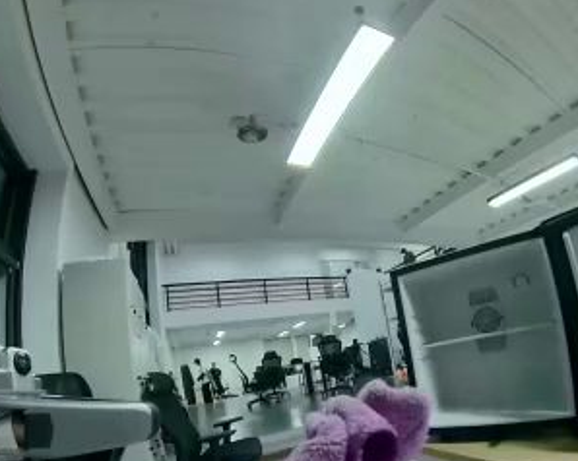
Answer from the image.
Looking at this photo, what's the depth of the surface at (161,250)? 4.46m.
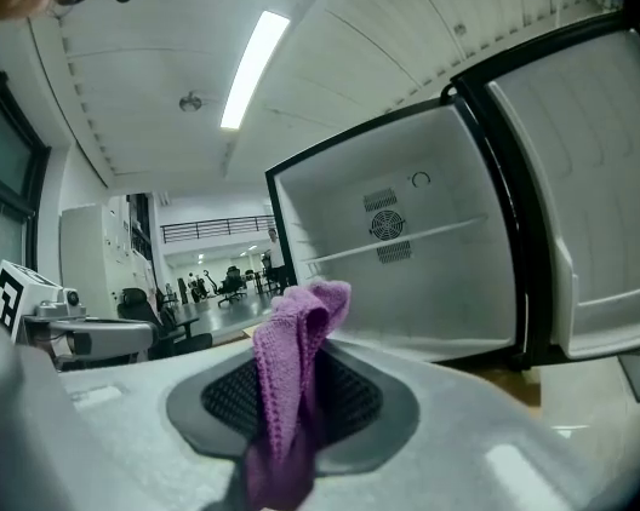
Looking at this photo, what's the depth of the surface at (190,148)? 1.85m.
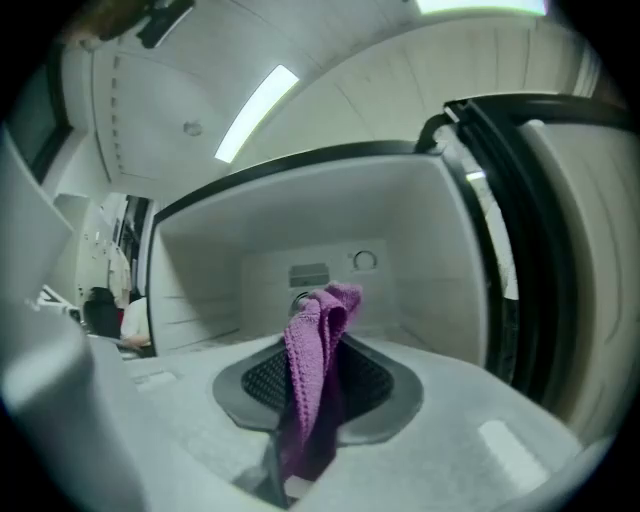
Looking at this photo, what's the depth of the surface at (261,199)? 0.15m.
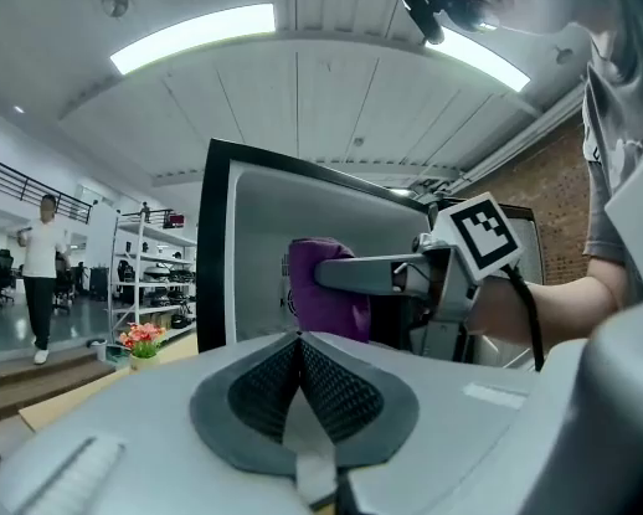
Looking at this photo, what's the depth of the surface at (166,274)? 2.30m.
